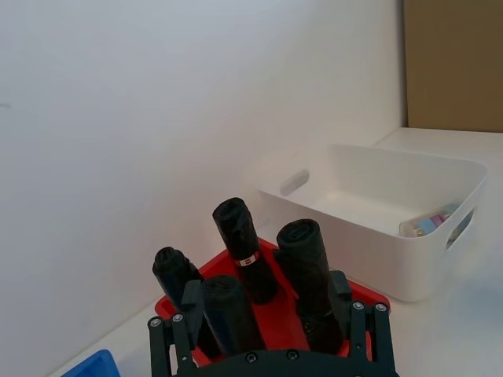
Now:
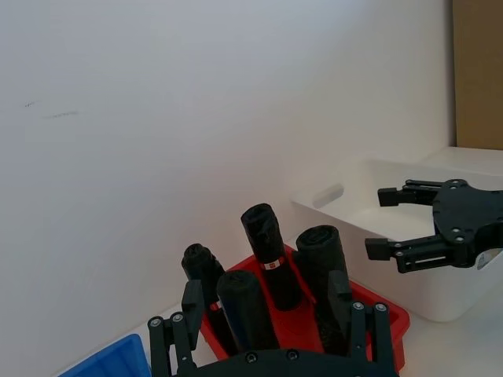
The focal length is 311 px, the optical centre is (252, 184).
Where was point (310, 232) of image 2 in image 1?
[289, 228]
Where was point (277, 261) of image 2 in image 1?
[253, 257]
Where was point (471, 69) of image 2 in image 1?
[421, 52]
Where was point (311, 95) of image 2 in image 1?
[273, 80]
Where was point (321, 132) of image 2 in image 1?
[285, 118]
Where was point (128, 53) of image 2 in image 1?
[69, 33]
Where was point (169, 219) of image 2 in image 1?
[130, 220]
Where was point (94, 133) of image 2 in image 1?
[35, 129]
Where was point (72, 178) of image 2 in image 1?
[11, 183]
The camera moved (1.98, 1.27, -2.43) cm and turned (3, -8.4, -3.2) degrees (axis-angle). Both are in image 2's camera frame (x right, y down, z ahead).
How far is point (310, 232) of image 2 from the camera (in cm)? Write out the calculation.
Same point in image 1: (289, 228)
Lens distortion: small
With the camera's turn undone = (289, 228) rotated by (-3, 8.4, 3.2) degrees = (334, 250)
Shift in x = 334 - 310 = 24 px
Pixels from centre = 334 - 252 = 82 px
Depth = (focal length * move right - pixels from centre * move ahead) / shift = (311 * 1.98 - 82 * (-2.43)) / 24 = (615.78 - (-199.26)) / 24 = 815.04 / 24 = 34.0 cm
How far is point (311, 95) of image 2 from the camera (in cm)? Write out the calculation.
Same point in image 1: (273, 80)
Lens distortion: small
With the camera's turn undone = (273, 80) rotated by (-3, 8.4, 3.2) degrees = (324, 98)
Shift in x = 324 - 311 = 13 px
Pixels from centre = 324 - 252 = 72 px
Depth = (focal length * move right - pixels from centre * move ahead) / shift = (311 * 1.98 - 72 * (-2.43)) / 13 = (615.78 - (-174.96)) / 13 = 790.74 / 13 = 60.8 cm
